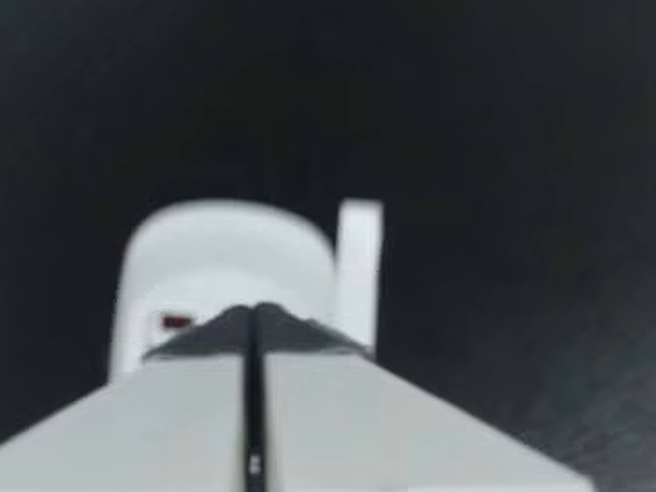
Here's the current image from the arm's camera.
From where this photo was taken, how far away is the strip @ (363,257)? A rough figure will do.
11 inches
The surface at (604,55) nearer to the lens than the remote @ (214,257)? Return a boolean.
False
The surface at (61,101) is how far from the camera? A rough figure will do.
11 inches
